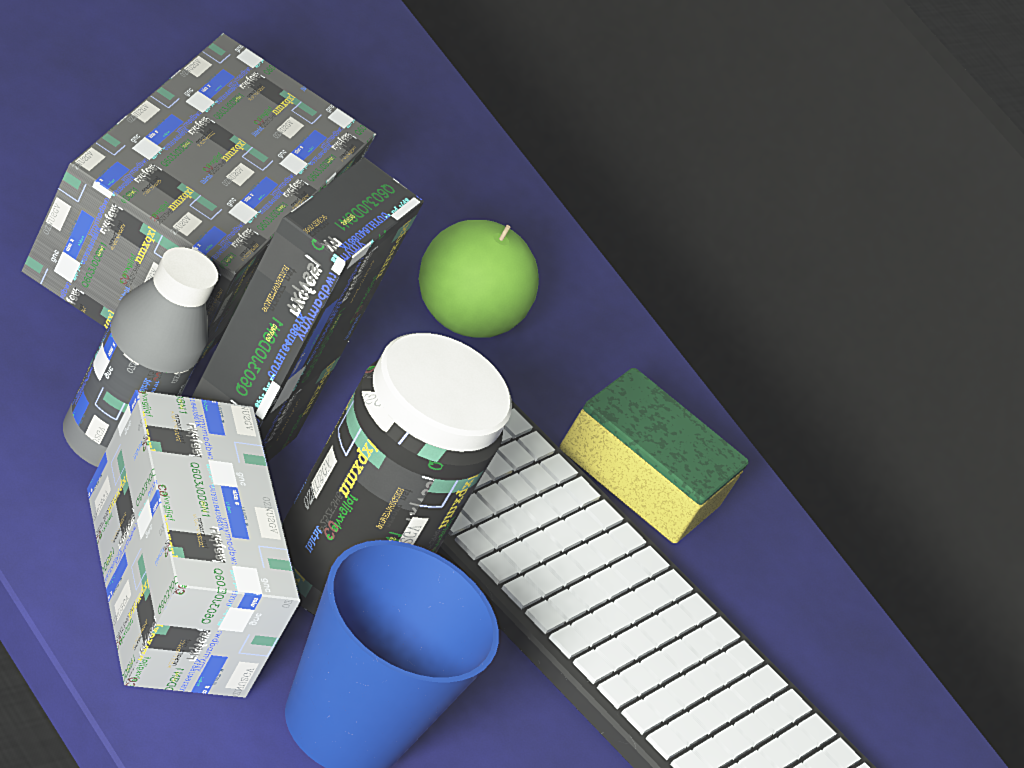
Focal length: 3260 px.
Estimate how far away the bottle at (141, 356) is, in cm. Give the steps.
True span ≈ 4.8 cm
Endpoints: (103, 337), (187, 379)
Span in the image = √((187 - 103)² + (379 - 337)²) = 94 px
Depth = focal length · true span / span in the image = 3260 · 4.8 / 94 = 166.5 cm
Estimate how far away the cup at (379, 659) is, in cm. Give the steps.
True span ≈ 8.2 cm
Endpoints: (308, 636), (465, 688)
Span in the image = √((465 - 308)² + (688 - 636)²) = 165 px
Depth = focal length · true span / span in the image = 3260 · 8.2 / 165 = 162.0 cm
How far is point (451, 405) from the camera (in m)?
1.62
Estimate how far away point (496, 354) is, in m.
1.92
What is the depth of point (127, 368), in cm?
166.5
